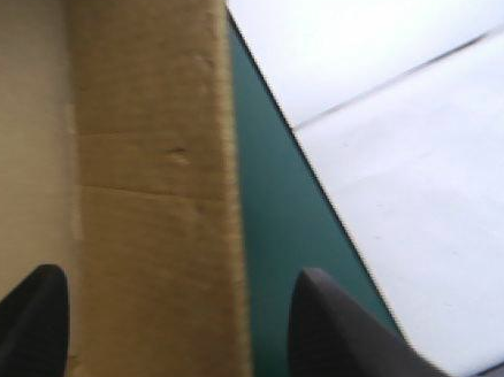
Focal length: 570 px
Measured from the fingertips, the teal-green cover at (292, 228) is 0.170 m away.
